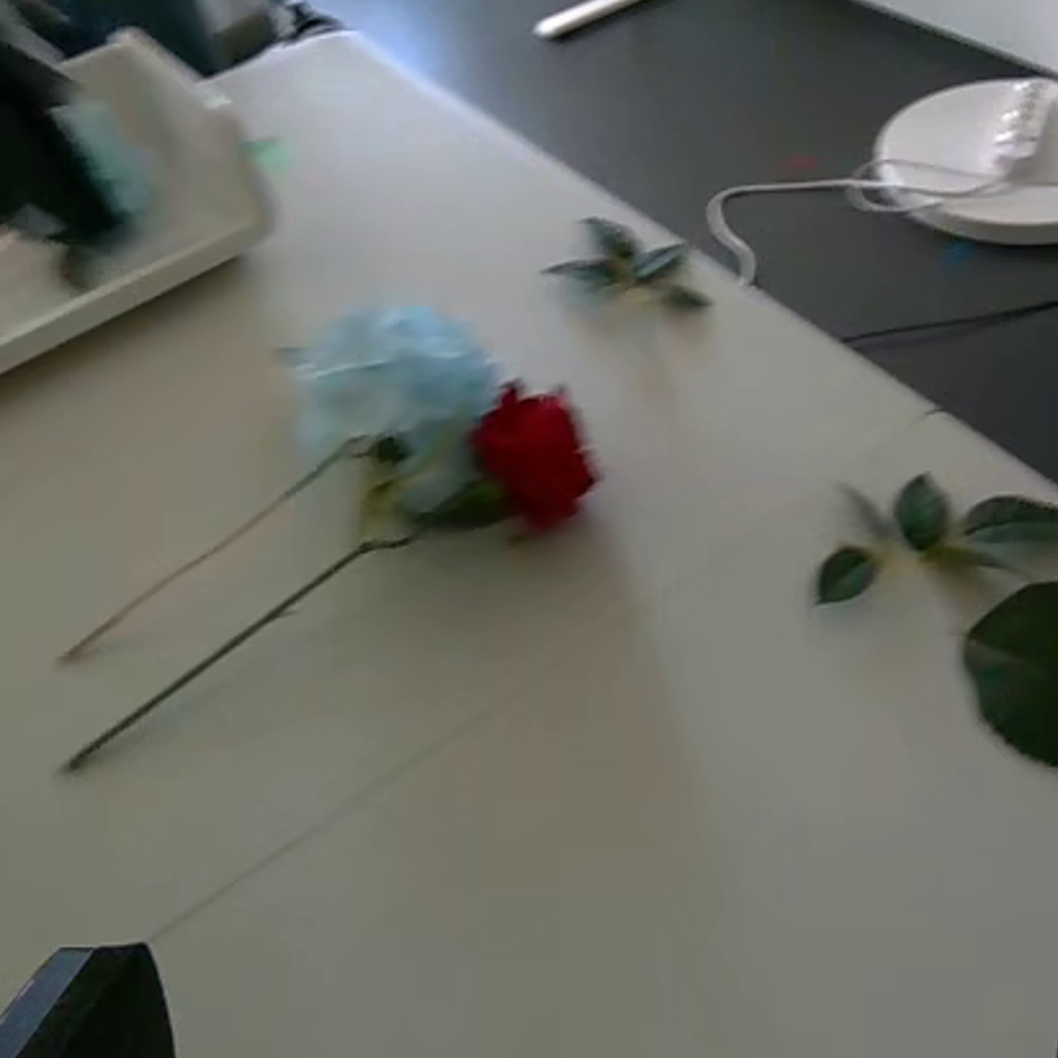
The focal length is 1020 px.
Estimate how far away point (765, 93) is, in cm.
241.2
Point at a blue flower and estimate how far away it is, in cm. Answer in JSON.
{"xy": [426, 382], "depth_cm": 58.5}
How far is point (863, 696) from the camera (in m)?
0.508
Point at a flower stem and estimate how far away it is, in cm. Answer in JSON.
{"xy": [88, 755], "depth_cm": 54.7}
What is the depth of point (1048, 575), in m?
0.536
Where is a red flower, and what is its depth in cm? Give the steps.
Position in the image: (541, 462)
Opposite edges: (497, 402), (578, 502)
Apparent span = sqrt((578 - 497)^2 + (502 - 402)^2) = 129 px
True span ≈ 7.4 cm
Depth = focal length * true span / apparent span = 1020 * 7.4 / 129 = 58.5 cm
